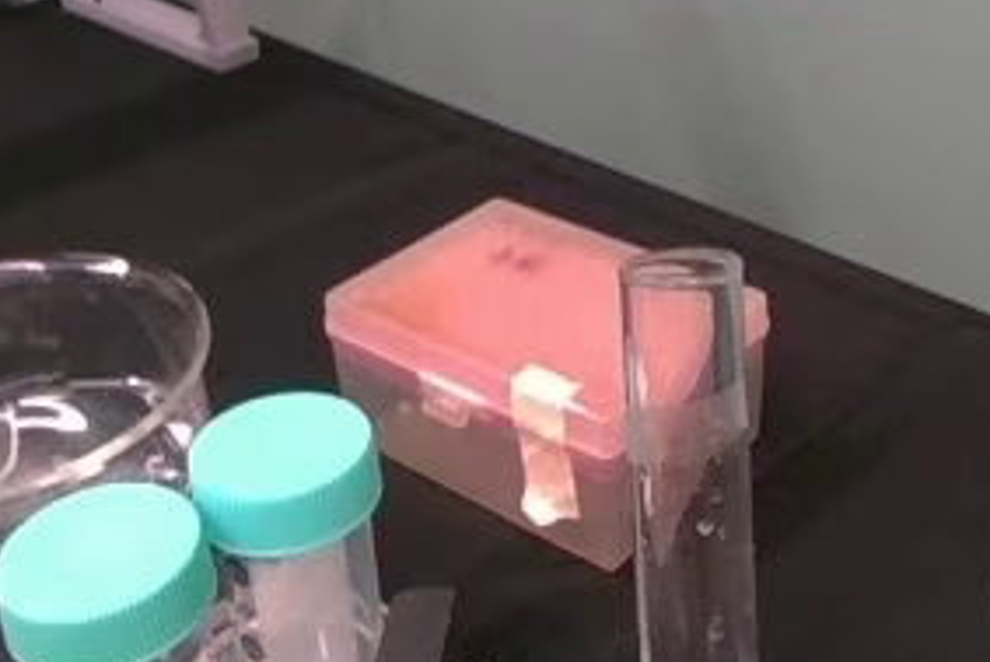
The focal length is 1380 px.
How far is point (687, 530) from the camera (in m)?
0.20
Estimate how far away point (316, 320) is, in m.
0.52
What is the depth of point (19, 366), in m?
0.33
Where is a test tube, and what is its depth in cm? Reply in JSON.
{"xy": [683, 295], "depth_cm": 19.2}
